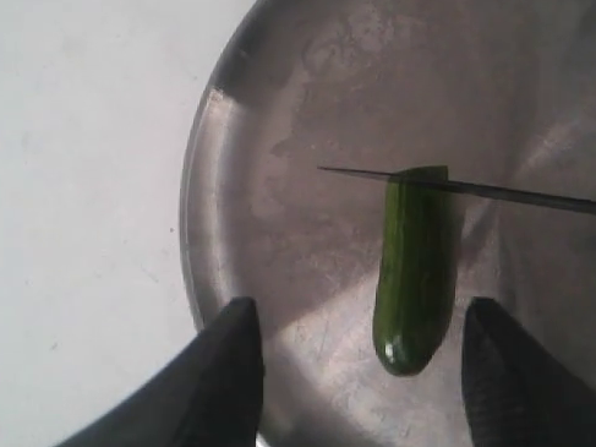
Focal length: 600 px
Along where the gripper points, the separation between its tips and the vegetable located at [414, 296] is 80 mm.
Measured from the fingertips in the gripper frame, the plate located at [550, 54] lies 77 mm to the right, 34 mm up and 145 mm forward.
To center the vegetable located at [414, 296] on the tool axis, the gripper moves 19 mm to the right and 39 mm down.
